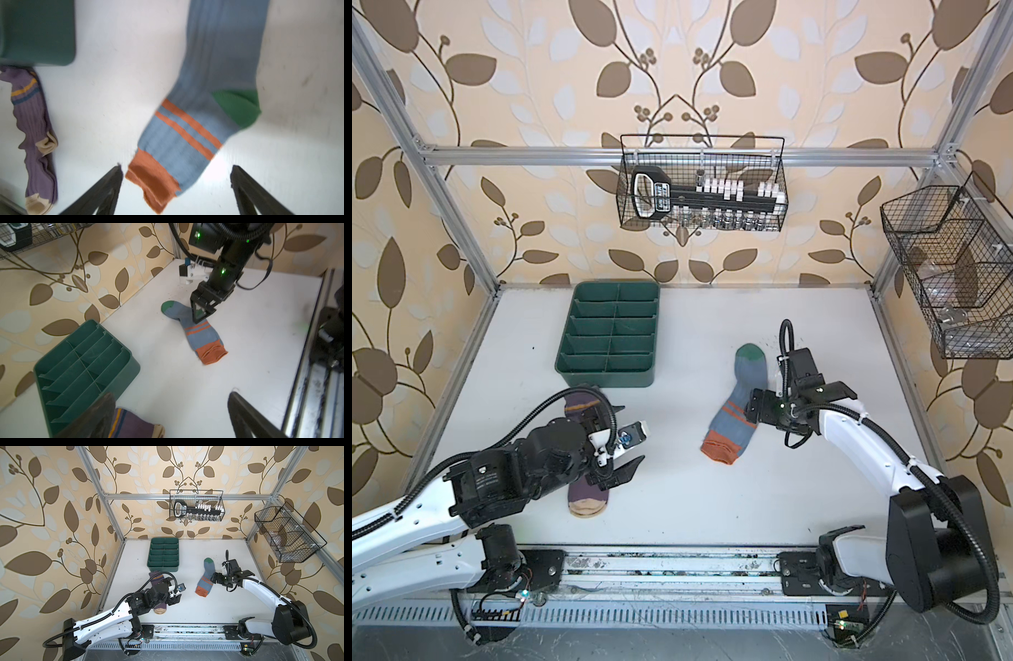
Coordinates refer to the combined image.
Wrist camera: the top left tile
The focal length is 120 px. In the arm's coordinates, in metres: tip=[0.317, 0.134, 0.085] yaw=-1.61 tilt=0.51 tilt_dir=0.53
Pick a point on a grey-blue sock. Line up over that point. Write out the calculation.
Grey-blue sock: at (210, 93)
Going straight down, the gripper lands at: (189, 142)
Gap right in the picture ≈ 0.025 m
Gap up in the picture ≈ 0.060 m
Picture right, in the arm's axes = (cos(yaw), sin(yaw)) = (cos(-1.61), sin(-1.61)) = (-0.039, -0.999)
Picture up, in the arm's axes = (-sin(yaw), cos(yaw)) = (0.999, -0.039)
Move = gap right × picture right + gap up × picture up = 0.025 × (-0.039, -0.999) + 0.060 × (0.999, -0.039) = (0.059, -0.027) m
Goal = tip + move = (0.317, 0.134) + (0.059, -0.027) = (0.376, 0.107) m
Length of the move = √(0.059² + (-0.027)²) = 0.065 m
Already lined up (within 0.02 m)? 0.065 ≥ 0.02, so no
